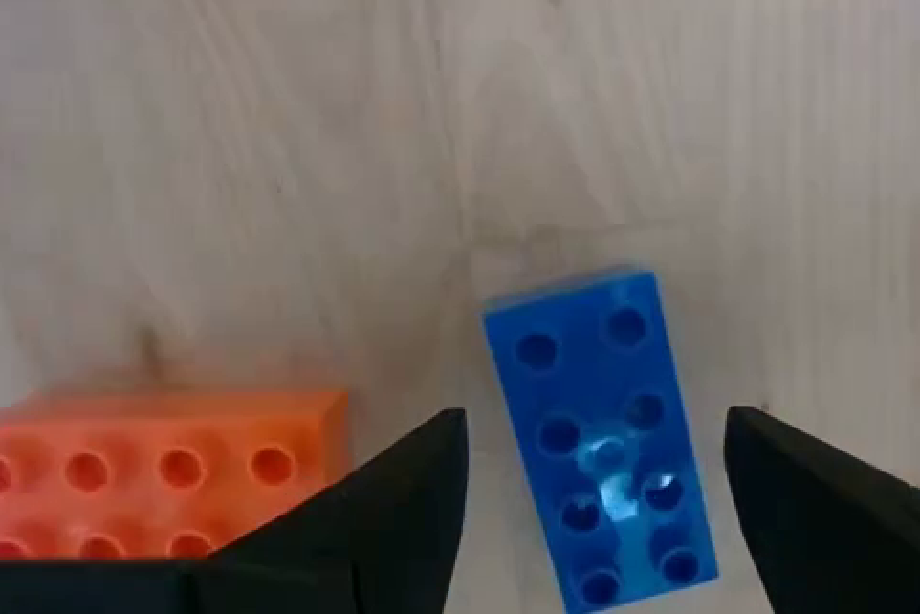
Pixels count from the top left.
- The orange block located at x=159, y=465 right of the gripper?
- No.
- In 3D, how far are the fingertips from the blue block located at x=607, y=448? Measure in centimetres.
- ~0.8 cm.
